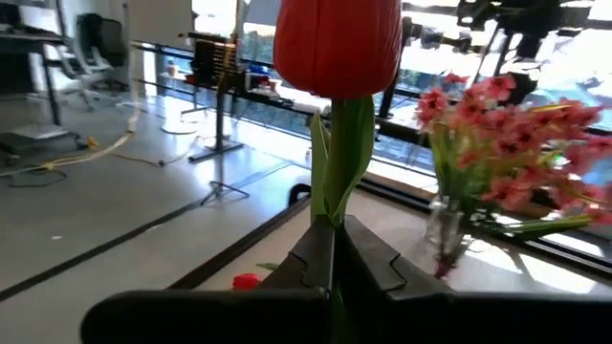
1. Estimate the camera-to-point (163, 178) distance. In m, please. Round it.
2.6 m
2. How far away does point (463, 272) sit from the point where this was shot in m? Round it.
0.6 m
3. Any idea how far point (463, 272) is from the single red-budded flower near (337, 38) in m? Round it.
0.7 m
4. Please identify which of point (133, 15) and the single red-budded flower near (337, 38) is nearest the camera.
the single red-budded flower near (337, 38)
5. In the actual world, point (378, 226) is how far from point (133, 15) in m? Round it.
4.6 m
